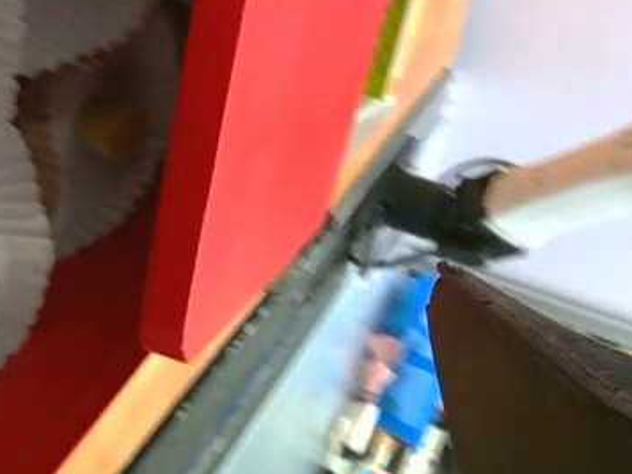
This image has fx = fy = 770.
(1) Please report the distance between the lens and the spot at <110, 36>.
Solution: roughly 0.223 m
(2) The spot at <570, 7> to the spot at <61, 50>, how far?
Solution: roughly 0.895 m
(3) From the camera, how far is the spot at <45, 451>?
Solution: roughly 0.196 m
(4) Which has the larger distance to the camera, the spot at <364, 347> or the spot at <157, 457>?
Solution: the spot at <364, 347>
